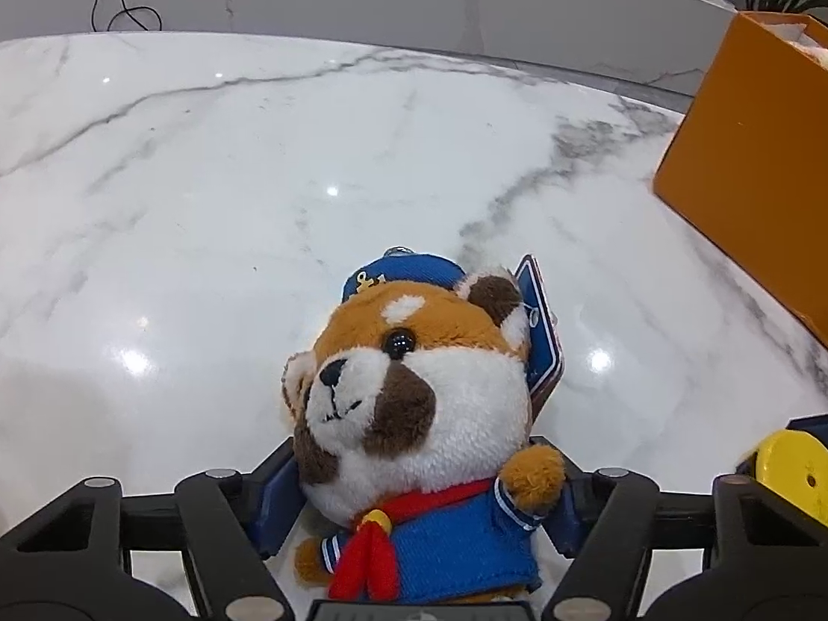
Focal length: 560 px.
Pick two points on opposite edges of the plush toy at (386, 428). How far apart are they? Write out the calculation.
True size ~ 5.5 cm
Edge pixels: (294, 434), (531, 419)
Apparent size = sqrt((531 - 294)**2 + (434 - 419)**2) = 237 px
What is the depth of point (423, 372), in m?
0.120
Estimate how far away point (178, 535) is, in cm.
8.7
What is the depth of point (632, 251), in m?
0.258
